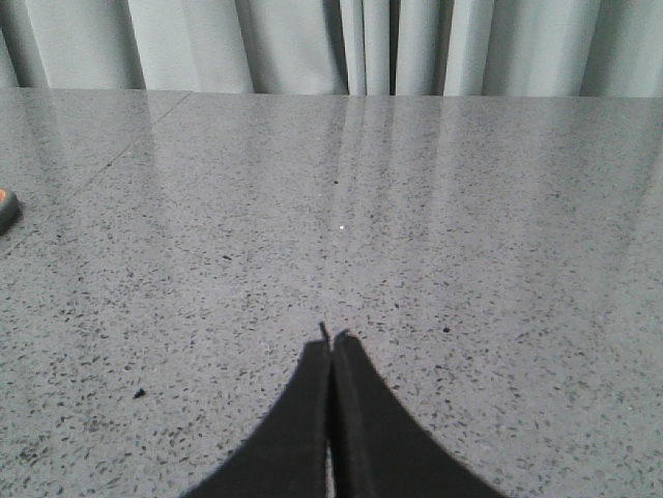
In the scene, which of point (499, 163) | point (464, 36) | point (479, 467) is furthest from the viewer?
point (464, 36)

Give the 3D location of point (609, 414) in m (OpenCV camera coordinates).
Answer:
(0.104, 0.066, 0.193)

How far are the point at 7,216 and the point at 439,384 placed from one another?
281 mm

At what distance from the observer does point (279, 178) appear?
38.8 centimetres

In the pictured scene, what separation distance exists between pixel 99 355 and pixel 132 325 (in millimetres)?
21

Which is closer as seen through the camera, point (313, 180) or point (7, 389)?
point (7, 389)

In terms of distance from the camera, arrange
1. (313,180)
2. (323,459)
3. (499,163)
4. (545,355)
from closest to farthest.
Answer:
(323,459)
(545,355)
(313,180)
(499,163)

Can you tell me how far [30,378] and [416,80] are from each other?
0.53 metres

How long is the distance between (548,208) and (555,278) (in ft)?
0.29

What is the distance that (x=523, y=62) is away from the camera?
1.994 feet

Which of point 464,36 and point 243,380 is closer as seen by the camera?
point 243,380

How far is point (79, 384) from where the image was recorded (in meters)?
0.21

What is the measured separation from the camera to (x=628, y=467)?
174 millimetres

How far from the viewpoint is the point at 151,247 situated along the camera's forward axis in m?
0.30

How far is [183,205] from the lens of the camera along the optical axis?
0.35 metres

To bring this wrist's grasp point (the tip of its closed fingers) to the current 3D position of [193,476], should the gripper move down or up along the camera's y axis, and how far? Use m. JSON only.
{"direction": "down", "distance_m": 0.048}

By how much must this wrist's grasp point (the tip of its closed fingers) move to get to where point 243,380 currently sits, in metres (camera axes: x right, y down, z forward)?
(-0.038, 0.026, 0.090)

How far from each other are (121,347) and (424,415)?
13.3cm

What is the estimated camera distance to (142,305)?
0.818 feet

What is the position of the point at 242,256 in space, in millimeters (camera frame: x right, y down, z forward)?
(-53, 11, 289)

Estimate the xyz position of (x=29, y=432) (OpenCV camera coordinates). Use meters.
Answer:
(-0.111, 0.070, 0.186)

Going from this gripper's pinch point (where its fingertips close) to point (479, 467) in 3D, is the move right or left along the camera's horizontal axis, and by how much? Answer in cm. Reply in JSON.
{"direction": "right", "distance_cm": 4.8}

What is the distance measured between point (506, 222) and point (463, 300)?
0.10 metres

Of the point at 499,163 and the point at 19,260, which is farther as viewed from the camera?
the point at 499,163

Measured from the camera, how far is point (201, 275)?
27.2 centimetres

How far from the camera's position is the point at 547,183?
0.38m

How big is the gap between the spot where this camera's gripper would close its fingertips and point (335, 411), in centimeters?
2.8
